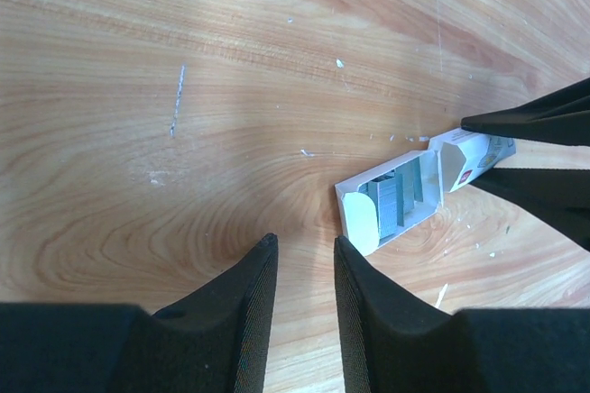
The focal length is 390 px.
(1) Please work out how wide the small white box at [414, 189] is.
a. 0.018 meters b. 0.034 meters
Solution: b
